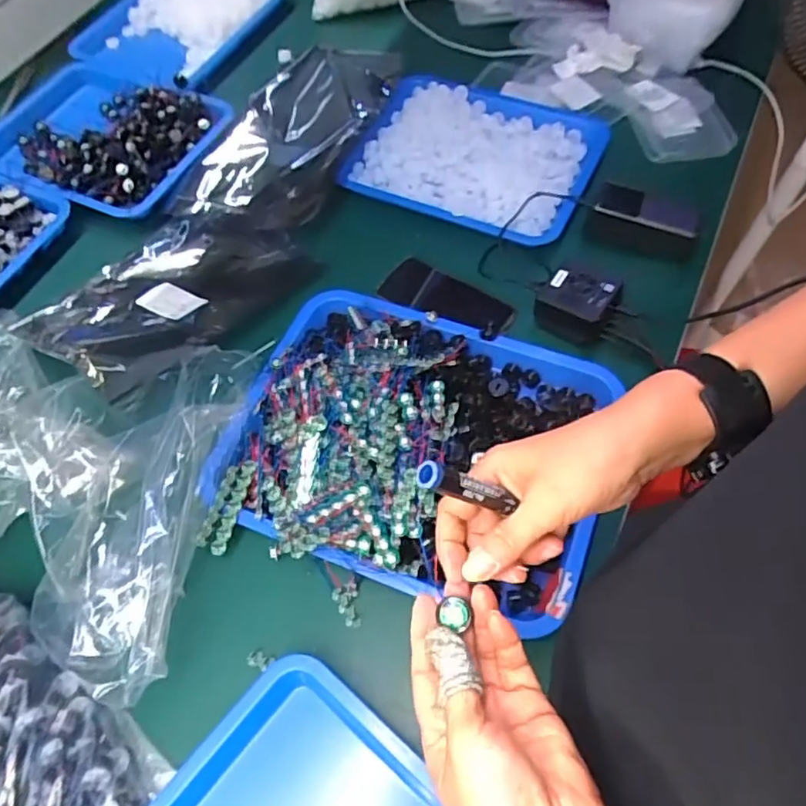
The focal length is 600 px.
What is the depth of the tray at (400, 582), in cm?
59.8
